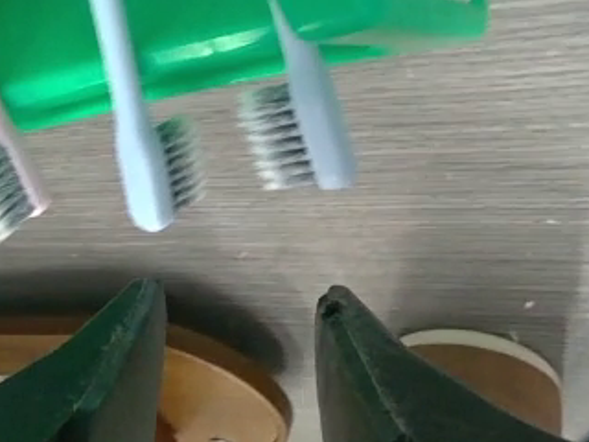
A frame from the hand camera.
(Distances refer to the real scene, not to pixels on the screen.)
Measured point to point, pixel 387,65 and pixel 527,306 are 10.4 cm apart.
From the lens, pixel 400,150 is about 21.5 cm away.
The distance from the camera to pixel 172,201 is 15.8 cm.
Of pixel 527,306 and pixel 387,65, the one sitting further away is pixel 527,306.
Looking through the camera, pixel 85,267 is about 30.6 cm away.
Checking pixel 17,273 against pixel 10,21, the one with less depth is pixel 10,21.
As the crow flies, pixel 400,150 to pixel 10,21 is 10.4 cm.
